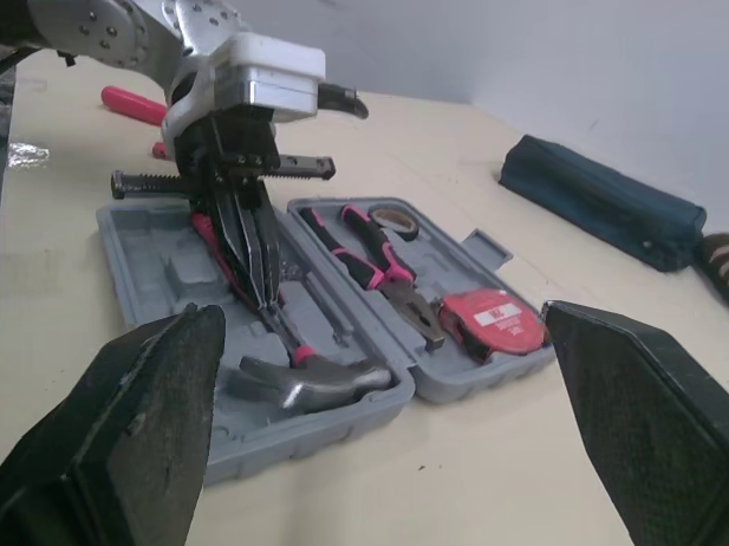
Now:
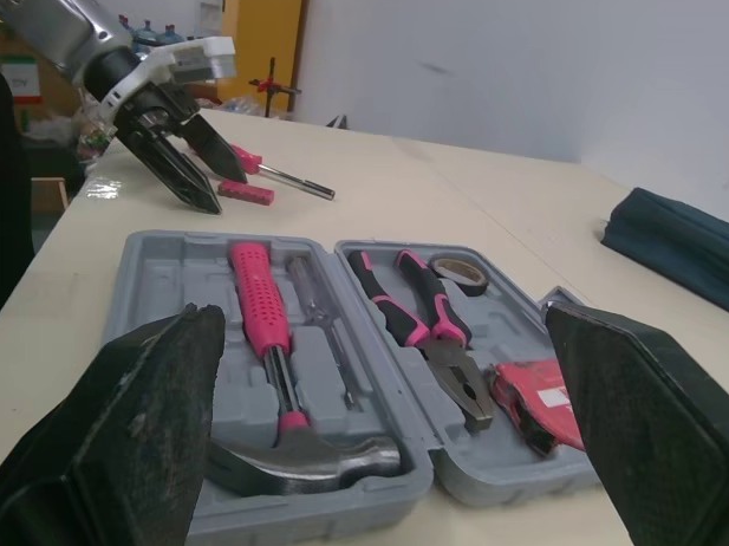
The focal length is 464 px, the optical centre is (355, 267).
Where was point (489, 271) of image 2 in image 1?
[418, 218]
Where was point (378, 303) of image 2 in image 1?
[338, 255]
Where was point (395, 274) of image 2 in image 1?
[340, 226]
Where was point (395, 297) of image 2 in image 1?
[349, 248]
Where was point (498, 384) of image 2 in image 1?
[442, 313]
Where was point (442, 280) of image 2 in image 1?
[383, 230]
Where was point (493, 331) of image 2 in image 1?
[429, 270]
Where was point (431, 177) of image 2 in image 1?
[348, 126]
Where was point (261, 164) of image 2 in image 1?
hidden
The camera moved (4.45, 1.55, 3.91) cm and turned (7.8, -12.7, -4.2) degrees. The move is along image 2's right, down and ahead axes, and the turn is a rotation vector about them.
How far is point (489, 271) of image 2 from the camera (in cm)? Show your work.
Match in image 1: (418, 218)
Lens distortion: small
Corrected for the turn = (418, 218) rotated by (-7.8, 12.7, 4.2) degrees = (529, 289)
Disparity in x = 529 - 489 = 40 px
Pixels from centre = 529 - 355 = 174 px
Depth = (focal length × move right - pixels from centre × move ahead) / disparity = (464 × 4.45 - 174 × 3.91) / 40 = (2064.8 - 680.34) / 40 = 1384.46 / 40 = 34.6 cm
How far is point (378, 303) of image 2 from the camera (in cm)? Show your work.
Match in image 1: (338, 255)
Lens distortion: small
Corrected for the turn = (338, 255) rotated by (-7.8, 12.7, 4.2) degrees = (441, 322)
Disparity in x = 441 - 378 = 63 px
Pixels from centre = 441 - 355 = 86 px
Depth = (focal length × move right - pixels from centre × move ahead) / disparity = (464 × 4.45 - 86 × 3.91) / 63 = (2064.8 - 336.26) / 63 = 1728.54 / 63 = 27.4 cm
